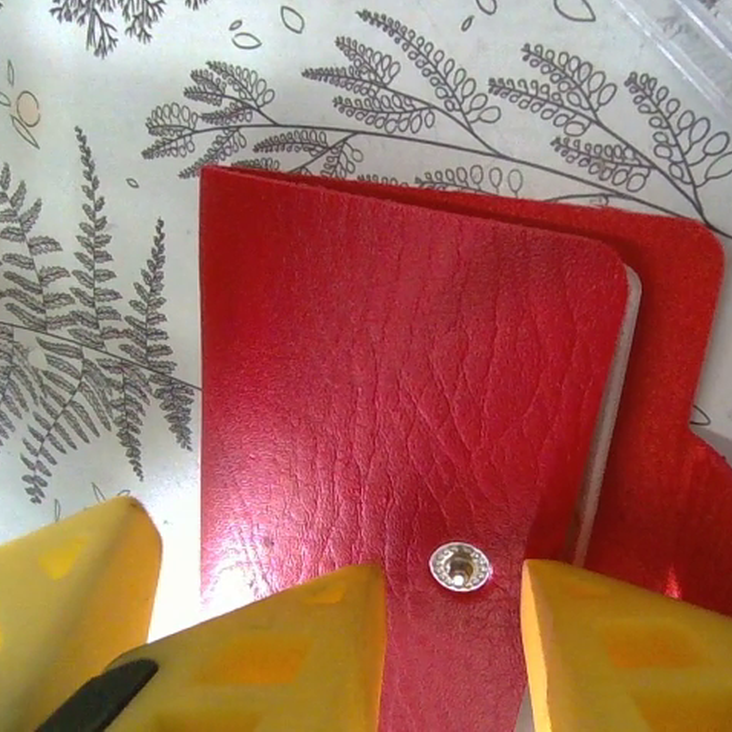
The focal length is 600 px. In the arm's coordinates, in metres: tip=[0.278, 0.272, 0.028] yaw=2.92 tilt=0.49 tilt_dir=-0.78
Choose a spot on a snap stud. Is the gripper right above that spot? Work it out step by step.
Snap stud: at (460, 565)
Where the gripper would land: (461, 583)
Gap right in the image ≈ 0.000 m
Gap up in the image ≈ 0.003 m
Image right, in the arm's axes = (cos(yaw), sin(yaw)) = (cos(2.92), sin(2.92)) = (-0.976, 0.220)
Image up, in the arm's axes = (-sin(yaw), cos(yaw)) = (-0.220, -0.976)
Move = gap right · image right + gap up · image up = 0.000 · (-0.976, 0.220) + 0.003 · (-0.220, -0.976) = (-0.001, -0.003) m
New position = tip + move = (0.278, 0.272) + (-0.001, -0.003) = (0.277, 0.269) m
Distance to move = √((-0.001)² + (-0.003)²) = 0.003 m
Lined up (within 0.02 m)? 0.003 < 0.02, so yes
